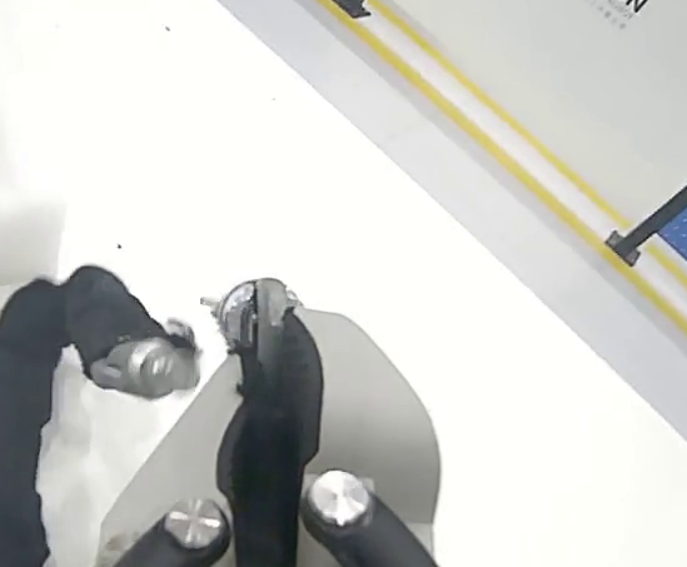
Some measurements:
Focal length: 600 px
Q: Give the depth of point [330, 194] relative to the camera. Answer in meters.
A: The depth is 0.429 meters.
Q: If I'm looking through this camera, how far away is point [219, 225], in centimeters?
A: About 35.8 centimeters.
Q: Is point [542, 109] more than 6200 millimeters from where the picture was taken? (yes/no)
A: No
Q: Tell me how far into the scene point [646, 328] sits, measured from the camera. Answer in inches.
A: Roughly 86.1 inches.
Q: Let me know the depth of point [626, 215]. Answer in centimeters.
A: Roughly 247.5 centimeters.
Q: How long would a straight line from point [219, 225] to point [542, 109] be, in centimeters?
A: Roughly 237.5 centimeters in a straight line.
